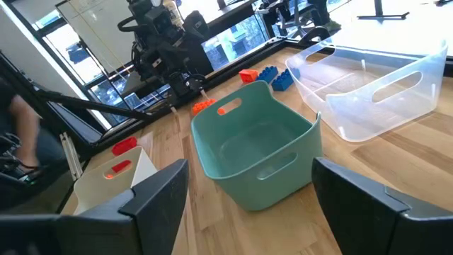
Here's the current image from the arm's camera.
Relative to the jaws, the side-to-side position of the teal bin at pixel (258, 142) is 37 millimeters to the right.
